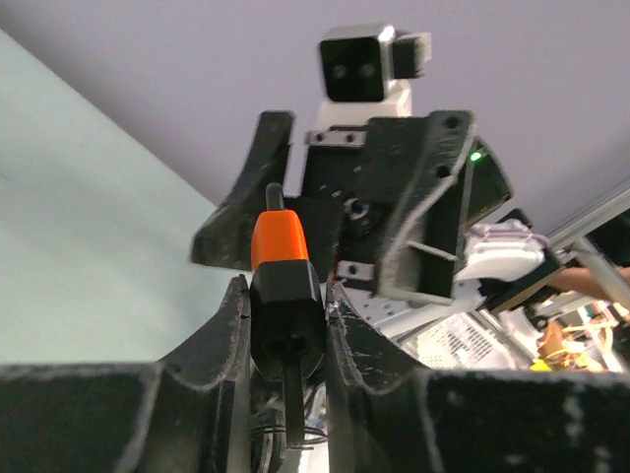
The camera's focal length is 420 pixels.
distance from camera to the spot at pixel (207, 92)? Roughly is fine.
approximately 73 cm

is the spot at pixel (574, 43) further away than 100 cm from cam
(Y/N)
N

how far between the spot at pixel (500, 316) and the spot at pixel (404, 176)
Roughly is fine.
approximately 128 cm

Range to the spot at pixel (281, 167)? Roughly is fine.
approximately 25 cm

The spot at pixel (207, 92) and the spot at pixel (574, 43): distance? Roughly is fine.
approximately 57 cm

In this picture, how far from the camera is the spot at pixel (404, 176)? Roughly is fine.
approximately 23 cm

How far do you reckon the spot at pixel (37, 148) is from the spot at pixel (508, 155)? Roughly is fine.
approximately 72 cm

